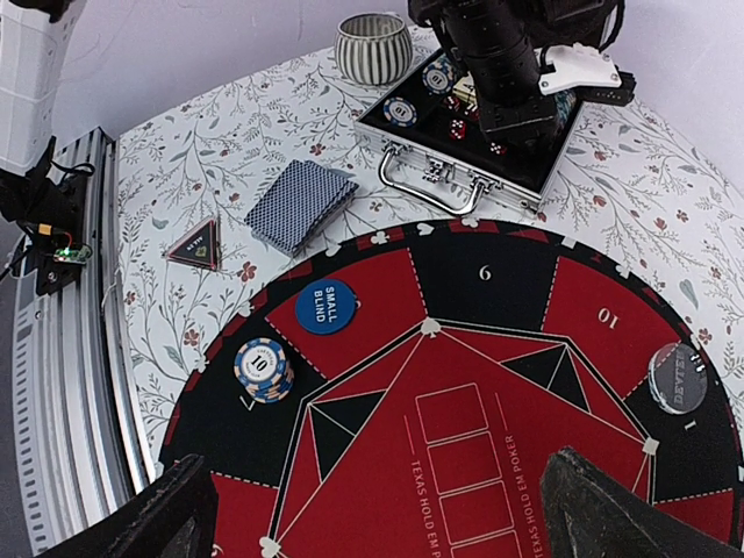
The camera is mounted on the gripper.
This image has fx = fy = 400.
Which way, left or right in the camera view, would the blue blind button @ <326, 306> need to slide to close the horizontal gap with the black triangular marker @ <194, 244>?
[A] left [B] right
[A] left
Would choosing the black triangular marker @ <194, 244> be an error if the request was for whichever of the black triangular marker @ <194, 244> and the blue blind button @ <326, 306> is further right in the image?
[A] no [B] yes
[B] yes
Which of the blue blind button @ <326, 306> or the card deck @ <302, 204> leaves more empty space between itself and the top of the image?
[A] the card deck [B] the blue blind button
[B] the blue blind button
